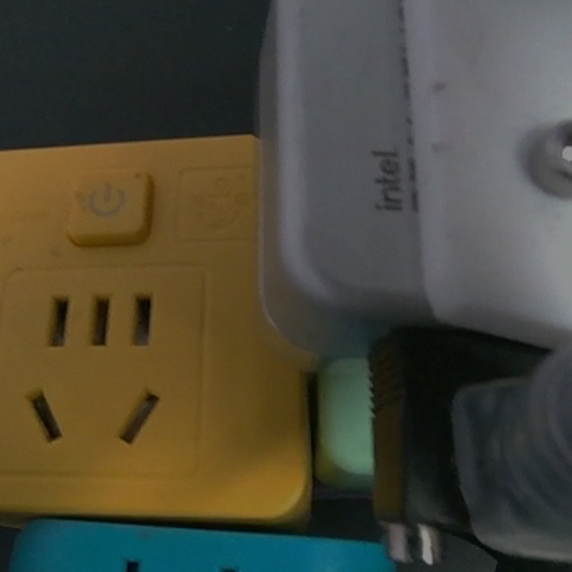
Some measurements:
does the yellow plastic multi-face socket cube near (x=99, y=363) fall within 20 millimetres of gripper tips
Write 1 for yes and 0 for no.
0
